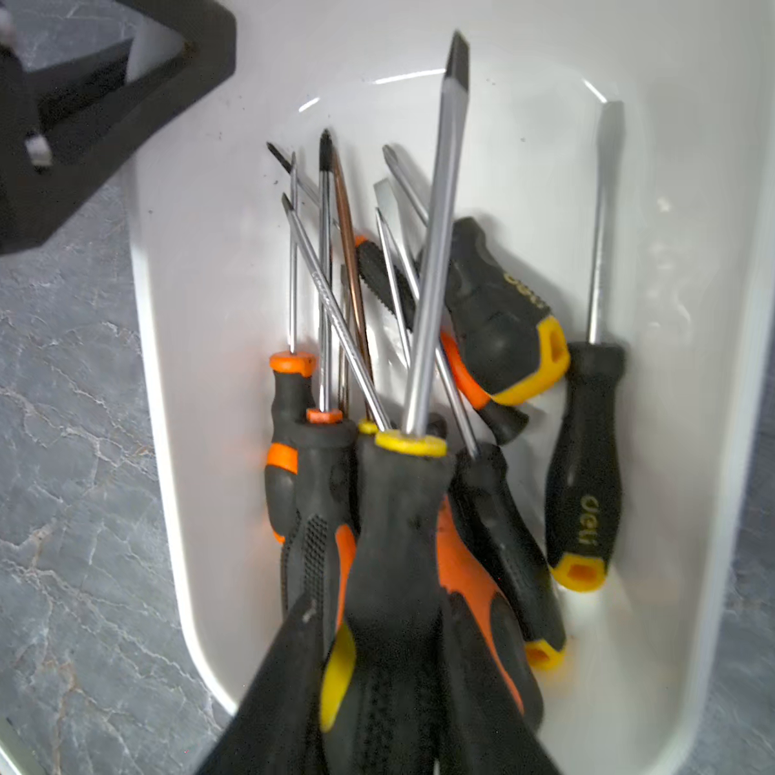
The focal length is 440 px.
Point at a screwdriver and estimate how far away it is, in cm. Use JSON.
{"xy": [507, 332], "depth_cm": 13.8}
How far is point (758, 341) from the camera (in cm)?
9.2
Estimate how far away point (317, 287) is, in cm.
17.4
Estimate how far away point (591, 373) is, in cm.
14.4
